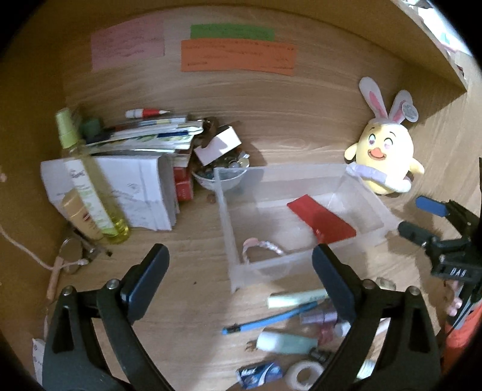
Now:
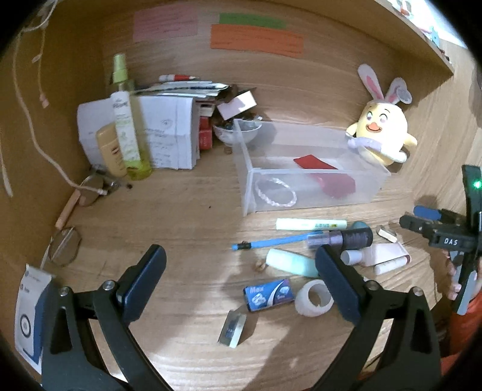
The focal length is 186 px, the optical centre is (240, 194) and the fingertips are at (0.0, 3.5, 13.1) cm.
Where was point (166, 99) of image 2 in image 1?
[127, 162]
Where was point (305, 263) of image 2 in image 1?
[296, 344]
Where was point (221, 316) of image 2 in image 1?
out of view
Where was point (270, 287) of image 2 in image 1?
[261, 369]
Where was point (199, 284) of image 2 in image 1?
[193, 367]
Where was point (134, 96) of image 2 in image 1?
[92, 158]
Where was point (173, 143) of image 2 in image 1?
[145, 207]
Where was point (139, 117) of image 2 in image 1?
[102, 181]
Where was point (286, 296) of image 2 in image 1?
[276, 374]
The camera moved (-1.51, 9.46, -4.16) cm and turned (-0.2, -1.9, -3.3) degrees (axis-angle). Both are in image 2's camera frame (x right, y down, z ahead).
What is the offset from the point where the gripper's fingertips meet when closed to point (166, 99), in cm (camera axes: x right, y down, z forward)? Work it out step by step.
In image 1: (127, 162)
Lens distortion: too large to triangulate
Depth by eye ≈ 23.4 cm
Right of the camera ≈ -11.1 cm
Down from the camera ≈ -14.1 cm
From the fingertips = (right, down, depth) − fingertips = (-11.1, -14.1, 23.4) − (0.0, 3.5, 13.1) = (-11.1, -17.6, 10.3) cm
Between the fingers? no
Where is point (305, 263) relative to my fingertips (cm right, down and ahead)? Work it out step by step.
In image 1: (296, 344)
Lens distortion: too large to triangulate
Depth by eye ≈ 19.1 cm
Right of the camera ≈ 7.3 cm
Down from the camera ≈ 7.9 cm
From the fingertips = (right, down, depth) − fingertips = (7.3, 7.9, 19.1) − (0.0, 3.5, 13.1) = (7.3, 4.4, 6.0) cm
Between the fingers? no
